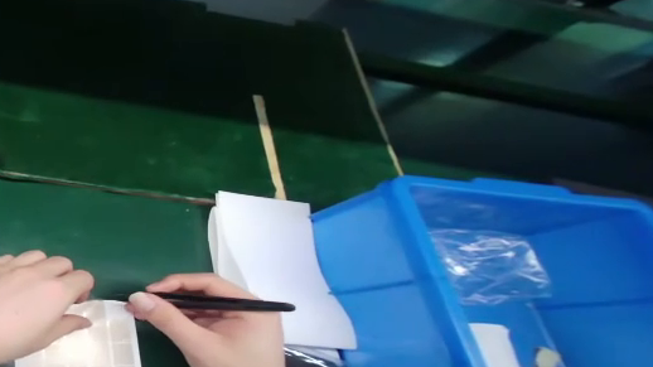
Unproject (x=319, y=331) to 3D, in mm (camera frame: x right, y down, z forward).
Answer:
(12, 166, 425)

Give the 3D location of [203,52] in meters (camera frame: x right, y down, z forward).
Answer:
(-0.112, -0.210, 0.556)

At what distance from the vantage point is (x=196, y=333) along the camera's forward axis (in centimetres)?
27.7

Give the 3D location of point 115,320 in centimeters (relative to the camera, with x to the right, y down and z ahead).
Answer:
(-11.9, 13.5, 29.8)

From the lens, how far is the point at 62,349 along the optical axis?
10.20 inches

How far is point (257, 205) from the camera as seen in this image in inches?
17.72

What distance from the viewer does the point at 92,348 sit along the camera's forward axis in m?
0.276

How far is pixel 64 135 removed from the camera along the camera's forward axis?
0.364m

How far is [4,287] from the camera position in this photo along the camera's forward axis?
0.639ft

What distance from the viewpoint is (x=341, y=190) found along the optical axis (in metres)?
0.536

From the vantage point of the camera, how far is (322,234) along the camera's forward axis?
47.6 cm

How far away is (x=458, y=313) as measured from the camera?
38.2 cm
